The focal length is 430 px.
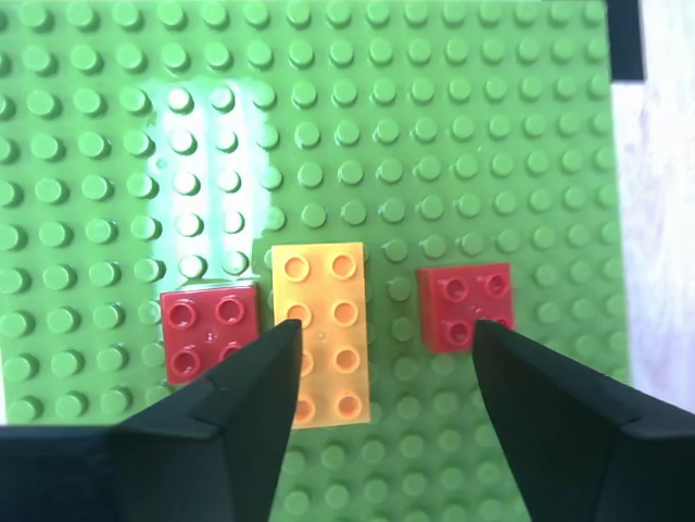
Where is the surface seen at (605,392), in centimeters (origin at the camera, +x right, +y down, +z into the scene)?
(4.0, 2.1, 6.8)

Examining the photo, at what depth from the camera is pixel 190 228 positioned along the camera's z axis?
0.165 m

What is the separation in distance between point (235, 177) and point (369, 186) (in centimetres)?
5.3

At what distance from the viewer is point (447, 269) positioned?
0.532 ft

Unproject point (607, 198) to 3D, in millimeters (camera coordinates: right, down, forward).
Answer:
(111, -28, 187)

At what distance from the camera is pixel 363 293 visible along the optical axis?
0.152 meters

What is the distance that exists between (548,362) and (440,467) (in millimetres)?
122

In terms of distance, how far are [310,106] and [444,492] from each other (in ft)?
0.558

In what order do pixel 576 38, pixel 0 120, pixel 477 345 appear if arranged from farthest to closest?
1. pixel 576 38
2. pixel 0 120
3. pixel 477 345

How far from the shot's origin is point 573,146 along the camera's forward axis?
7.31 inches

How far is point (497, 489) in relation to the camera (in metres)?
0.185

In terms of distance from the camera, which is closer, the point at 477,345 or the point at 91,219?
the point at 477,345

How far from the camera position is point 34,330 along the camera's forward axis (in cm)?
16.0

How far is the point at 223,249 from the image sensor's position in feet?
0.552

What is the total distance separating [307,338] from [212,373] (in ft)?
0.255

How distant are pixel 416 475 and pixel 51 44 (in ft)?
0.728

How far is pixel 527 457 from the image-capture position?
0.264 feet

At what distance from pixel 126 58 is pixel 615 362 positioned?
0.239 meters

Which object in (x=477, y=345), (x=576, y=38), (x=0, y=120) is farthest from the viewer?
(x=576, y=38)

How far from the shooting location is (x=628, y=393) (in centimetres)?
6.8

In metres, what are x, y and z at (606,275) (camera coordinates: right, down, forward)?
(0.111, 0.006, 0.188)

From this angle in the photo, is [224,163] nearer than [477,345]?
No

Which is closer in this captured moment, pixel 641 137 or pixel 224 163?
pixel 224 163
